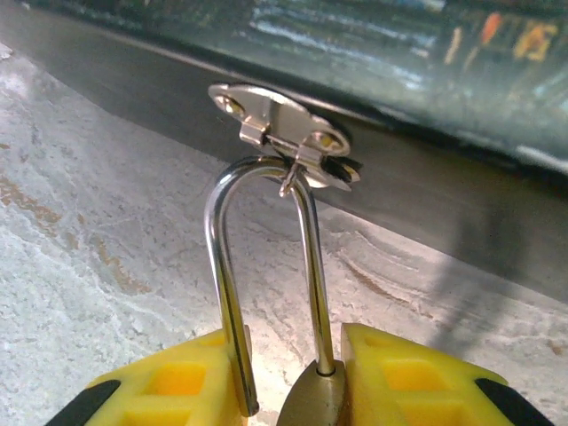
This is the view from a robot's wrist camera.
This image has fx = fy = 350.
Prompt: Straight-line distance, gripper fingertips to the tiny brass padlock at (315, 399)?
Response: Right now, the tiny brass padlock at (315, 399) is 0.7 in from the gripper tips.

